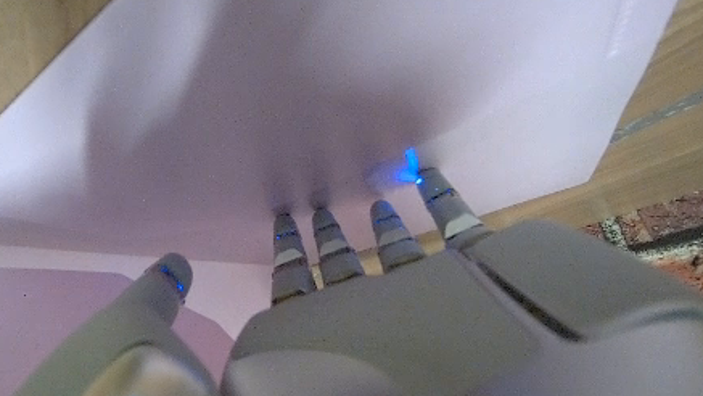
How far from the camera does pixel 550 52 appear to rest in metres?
0.12

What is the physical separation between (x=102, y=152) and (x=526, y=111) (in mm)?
157

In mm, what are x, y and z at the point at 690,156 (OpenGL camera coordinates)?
(217, 26, -287)

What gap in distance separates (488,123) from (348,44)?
0.08 m

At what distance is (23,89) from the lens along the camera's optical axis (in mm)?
75

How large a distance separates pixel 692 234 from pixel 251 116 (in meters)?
0.46

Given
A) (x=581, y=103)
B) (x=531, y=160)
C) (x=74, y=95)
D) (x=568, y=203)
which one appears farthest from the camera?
(x=568, y=203)

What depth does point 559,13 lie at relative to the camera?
0.11m

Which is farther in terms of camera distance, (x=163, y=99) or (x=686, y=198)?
(x=686, y=198)

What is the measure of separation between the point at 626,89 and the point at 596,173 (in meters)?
0.12

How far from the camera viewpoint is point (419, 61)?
0.356 ft

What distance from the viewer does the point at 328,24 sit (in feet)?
0.28

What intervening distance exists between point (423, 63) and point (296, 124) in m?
0.04

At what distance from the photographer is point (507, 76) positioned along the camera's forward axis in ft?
0.42

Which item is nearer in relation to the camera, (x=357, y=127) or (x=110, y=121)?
(x=110, y=121)

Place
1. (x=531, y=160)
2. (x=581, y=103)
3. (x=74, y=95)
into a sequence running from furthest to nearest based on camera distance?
1. (x=531, y=160)
2. (x=581, y=103)
3. (x=74, y=95)

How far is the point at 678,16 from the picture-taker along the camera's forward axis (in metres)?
0.13

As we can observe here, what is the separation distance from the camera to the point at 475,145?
0.17m

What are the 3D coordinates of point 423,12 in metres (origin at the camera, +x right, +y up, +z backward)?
(0.017, 0.042, -0.092)

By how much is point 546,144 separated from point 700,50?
2.17 inches

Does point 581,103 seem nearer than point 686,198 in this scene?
Yes

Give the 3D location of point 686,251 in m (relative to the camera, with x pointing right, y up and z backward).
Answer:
(0.303, -0.045, -0.409)

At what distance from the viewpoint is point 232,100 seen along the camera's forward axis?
3.89 inches
